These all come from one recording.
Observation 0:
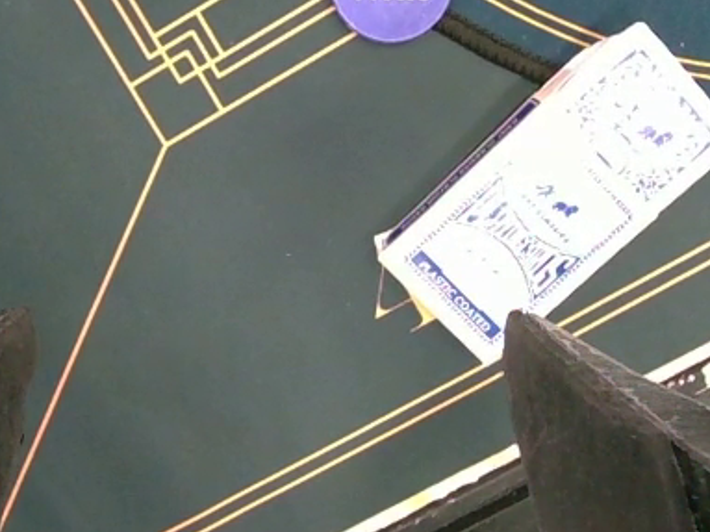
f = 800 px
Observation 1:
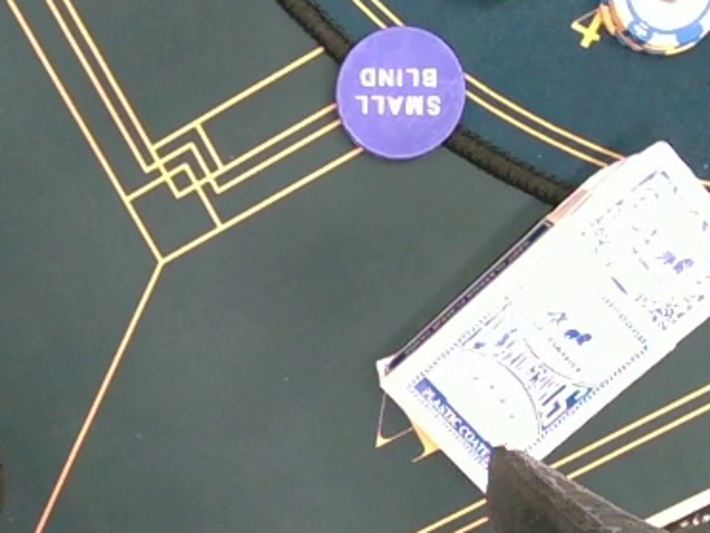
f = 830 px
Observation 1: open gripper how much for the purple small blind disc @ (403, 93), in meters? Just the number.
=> 0.048
